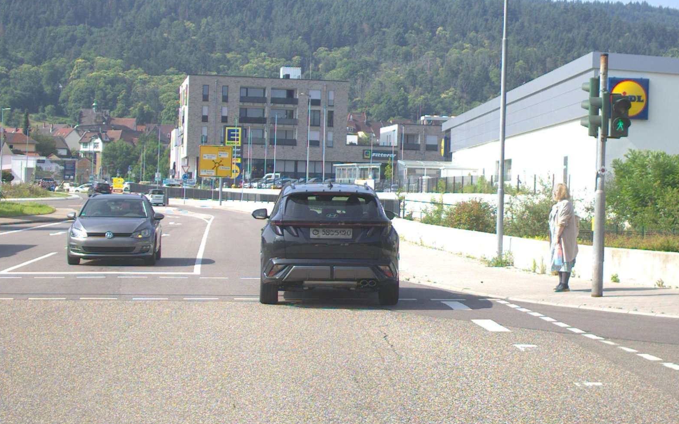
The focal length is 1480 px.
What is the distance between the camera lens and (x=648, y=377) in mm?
12533

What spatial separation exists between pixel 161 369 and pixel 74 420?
286 cm

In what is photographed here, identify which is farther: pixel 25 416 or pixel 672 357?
pixel 672 357

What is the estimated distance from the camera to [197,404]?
10.7 meters

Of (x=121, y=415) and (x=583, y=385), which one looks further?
(x=583, y=385)

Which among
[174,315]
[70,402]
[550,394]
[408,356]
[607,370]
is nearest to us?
[70,402]

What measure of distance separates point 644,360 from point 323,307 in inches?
261

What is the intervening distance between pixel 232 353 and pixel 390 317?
15.2ft

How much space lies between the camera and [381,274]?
1889 centimetres

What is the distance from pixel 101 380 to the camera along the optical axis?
1191cm

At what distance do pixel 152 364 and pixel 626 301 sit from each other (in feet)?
30.8

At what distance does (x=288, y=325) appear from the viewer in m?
17.0

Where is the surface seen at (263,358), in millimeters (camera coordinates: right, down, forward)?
(-696, 1332, 13566)

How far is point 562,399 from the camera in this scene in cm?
1113

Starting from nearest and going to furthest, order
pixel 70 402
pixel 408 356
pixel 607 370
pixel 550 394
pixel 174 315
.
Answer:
pixel 70 402
pixel 550 394
pixel 607 370
pixel 408 356
pixel 174 315

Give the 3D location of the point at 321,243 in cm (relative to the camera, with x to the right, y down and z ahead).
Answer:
(-22, 40, 1877)

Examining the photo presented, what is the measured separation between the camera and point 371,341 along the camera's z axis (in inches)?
601

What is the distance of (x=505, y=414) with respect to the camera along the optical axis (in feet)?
34.3

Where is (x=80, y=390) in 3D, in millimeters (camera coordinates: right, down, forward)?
(-1992, 1361, 11398)

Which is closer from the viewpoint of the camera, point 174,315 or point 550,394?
point 550,394

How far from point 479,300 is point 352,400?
10.4 m

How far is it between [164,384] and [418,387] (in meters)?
2.02

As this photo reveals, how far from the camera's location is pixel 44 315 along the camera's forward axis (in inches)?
701
